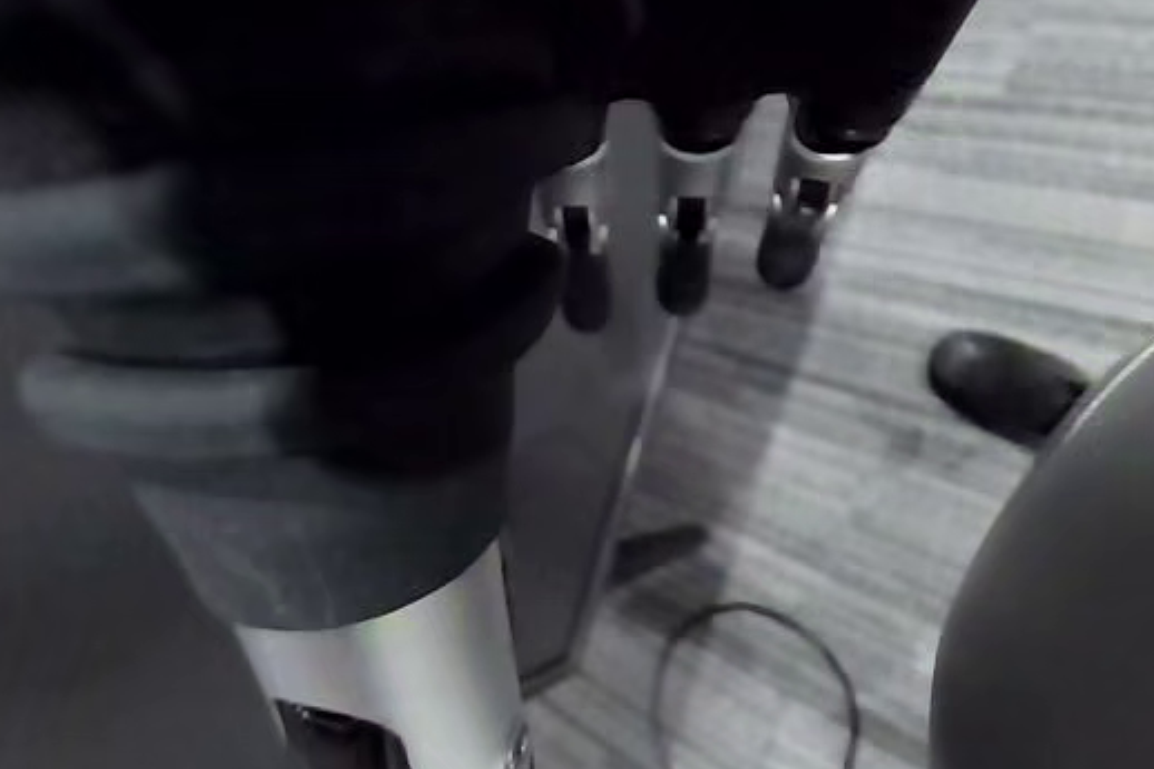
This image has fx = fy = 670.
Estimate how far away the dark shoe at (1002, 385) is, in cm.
52.3
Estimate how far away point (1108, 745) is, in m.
0.132
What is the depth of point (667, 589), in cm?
66.6
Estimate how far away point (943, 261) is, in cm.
55.5
